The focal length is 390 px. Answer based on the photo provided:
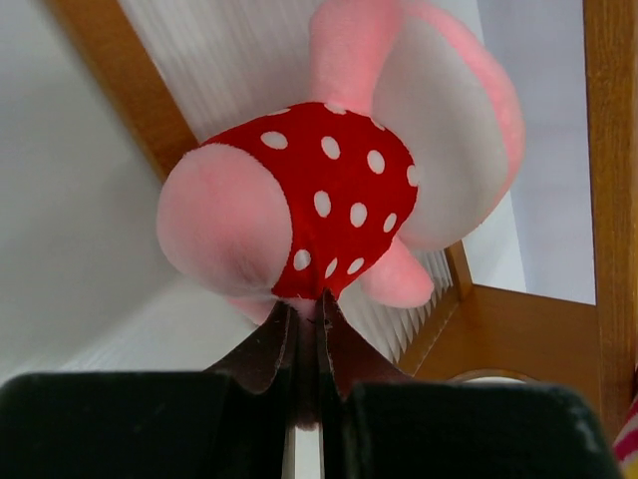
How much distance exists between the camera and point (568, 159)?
422mm

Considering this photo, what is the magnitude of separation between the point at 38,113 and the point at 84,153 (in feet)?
0.061

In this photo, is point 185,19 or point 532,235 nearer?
point 185,19

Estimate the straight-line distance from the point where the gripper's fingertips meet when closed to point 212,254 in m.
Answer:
0.047

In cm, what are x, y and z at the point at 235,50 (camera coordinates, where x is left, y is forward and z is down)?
(4.0, 18.6, -9.2)

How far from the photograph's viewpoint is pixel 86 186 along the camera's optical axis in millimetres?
148

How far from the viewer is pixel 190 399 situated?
33 millimetres

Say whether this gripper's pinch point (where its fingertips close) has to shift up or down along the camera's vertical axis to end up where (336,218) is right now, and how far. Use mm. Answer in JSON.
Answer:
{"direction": "up", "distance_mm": 28}

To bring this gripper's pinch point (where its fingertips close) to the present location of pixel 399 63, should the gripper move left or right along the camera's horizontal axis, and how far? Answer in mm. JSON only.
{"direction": "right", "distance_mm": 34}

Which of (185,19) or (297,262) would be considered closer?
(297,262)

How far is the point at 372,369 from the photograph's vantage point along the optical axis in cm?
7.6

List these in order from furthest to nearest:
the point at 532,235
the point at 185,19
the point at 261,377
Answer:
the point at 532,235 → the point at 185,19 → the point at 261,377

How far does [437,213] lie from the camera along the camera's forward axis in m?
0.164

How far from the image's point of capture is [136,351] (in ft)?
0.550

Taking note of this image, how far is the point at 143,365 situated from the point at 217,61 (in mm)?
141

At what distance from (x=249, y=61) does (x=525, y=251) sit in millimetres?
473

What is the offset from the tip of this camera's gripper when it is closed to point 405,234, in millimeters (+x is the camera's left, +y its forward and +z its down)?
(-41, 22, -24)

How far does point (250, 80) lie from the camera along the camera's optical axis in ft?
0.634

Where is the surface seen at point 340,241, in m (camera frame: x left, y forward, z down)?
(-0.007, 0.131, 0.000)

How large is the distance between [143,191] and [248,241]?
0.254ft

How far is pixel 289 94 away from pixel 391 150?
0.089m

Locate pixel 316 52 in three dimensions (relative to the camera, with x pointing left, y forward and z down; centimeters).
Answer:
(0.1, 14.3, -7.0)

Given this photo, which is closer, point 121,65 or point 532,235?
point 121,65

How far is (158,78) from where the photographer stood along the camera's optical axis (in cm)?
14.4

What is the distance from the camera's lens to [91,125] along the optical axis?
0.147m

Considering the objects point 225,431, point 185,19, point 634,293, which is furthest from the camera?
point 185,19

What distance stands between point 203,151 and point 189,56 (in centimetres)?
8.2
